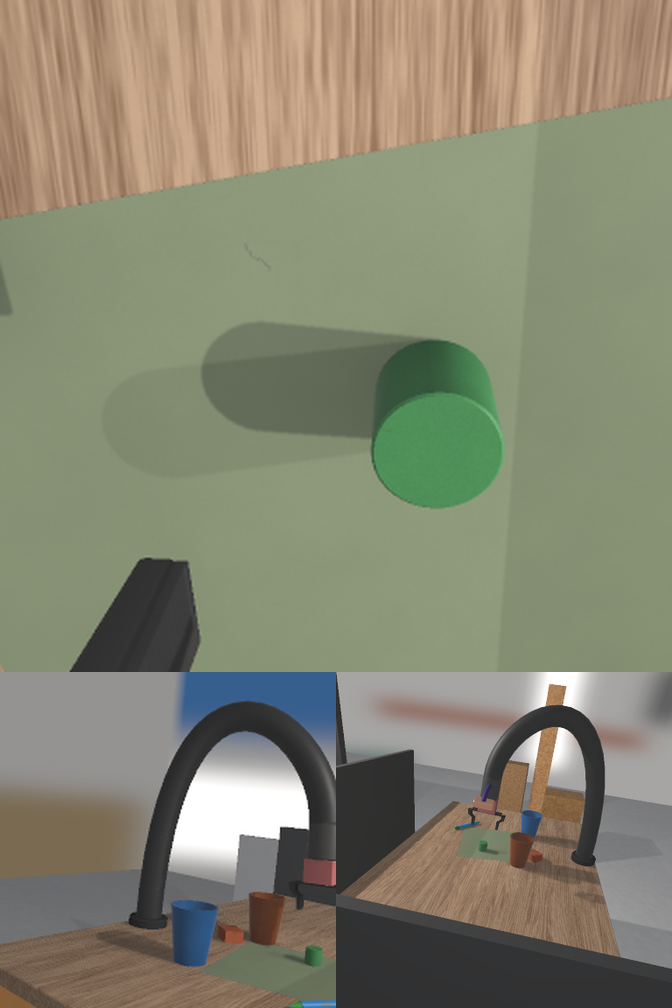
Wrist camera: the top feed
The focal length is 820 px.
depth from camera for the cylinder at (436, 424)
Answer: 190 millimetres.
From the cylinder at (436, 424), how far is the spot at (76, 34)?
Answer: 121 millimetres.
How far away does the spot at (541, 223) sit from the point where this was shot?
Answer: 202 millimetres.
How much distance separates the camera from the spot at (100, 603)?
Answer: 258 millimetres.
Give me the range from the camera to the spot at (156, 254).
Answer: 214 millimetres.
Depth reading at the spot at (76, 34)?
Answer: 195 millimetres.
